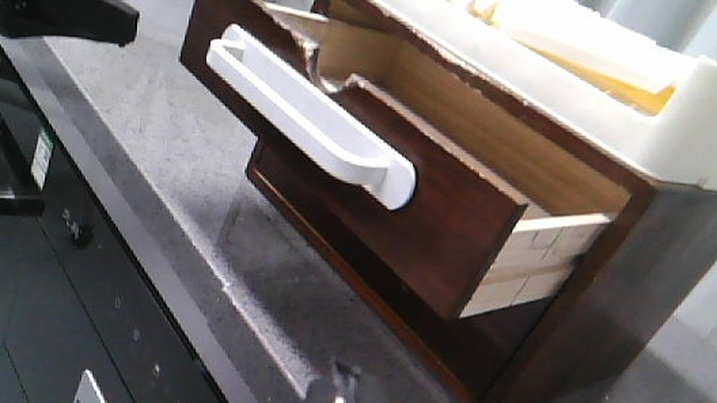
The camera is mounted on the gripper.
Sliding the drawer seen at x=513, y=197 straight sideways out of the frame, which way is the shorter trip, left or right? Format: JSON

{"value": "right"}

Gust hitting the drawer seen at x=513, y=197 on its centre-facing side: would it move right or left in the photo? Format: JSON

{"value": "right"}

